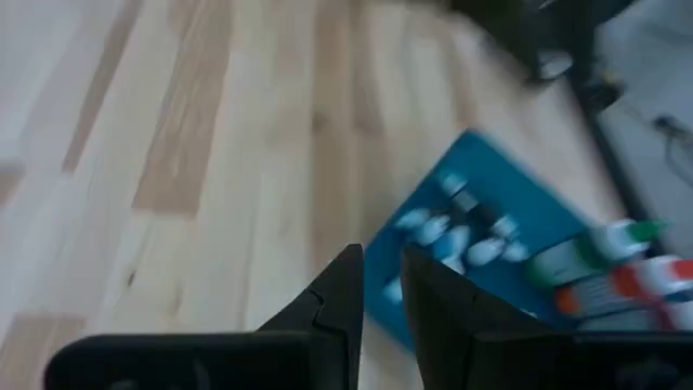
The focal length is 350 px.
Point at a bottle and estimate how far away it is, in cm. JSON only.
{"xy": [610, 244], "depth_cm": 26.9}
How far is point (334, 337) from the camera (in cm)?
5.5
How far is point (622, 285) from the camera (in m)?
0.284
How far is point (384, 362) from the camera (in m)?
0.264
